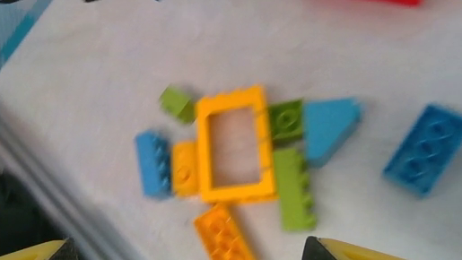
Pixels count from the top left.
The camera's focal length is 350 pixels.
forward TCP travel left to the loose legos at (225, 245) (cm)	15
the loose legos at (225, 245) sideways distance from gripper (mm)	right 33
